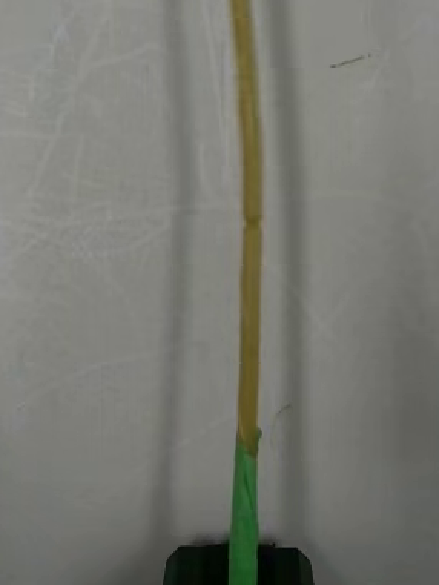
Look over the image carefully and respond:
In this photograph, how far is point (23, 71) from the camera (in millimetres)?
94

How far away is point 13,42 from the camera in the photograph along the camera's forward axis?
0.094m

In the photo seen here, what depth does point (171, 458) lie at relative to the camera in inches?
4.00

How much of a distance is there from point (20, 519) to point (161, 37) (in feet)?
0.271

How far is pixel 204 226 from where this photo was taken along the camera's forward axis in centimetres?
9.6

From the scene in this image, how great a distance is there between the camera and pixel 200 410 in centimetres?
10.0

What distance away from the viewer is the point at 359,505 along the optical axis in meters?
0.102

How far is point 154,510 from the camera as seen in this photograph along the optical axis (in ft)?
0.337

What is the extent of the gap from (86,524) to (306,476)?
0.124ft

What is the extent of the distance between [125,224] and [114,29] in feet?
0.100

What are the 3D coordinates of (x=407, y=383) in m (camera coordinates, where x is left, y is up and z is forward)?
(-0.031, -0.015, 0.099)

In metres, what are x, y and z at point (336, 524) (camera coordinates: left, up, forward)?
(-0.020, -0.039, 0.102)

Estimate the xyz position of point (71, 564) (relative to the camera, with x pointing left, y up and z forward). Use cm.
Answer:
(2.5, -4.6, 10.4)

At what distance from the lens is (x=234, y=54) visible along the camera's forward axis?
0.093 meters

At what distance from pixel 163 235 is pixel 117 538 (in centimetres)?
5.2

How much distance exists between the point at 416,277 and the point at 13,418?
0.230 feet

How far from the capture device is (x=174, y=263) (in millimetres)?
97

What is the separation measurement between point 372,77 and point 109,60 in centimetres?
4.1
